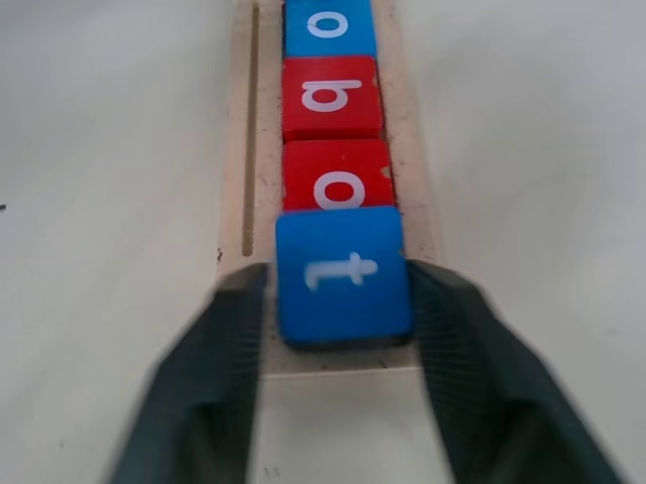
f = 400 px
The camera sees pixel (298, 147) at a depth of 112mm.
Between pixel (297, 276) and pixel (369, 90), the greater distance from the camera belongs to pixel (369, 90).
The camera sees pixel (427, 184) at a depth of 119mm.
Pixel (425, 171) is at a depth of 121mm.
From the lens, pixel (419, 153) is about 123mm away.
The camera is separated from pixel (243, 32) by 142mm.
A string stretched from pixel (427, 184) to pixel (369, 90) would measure 33mm.
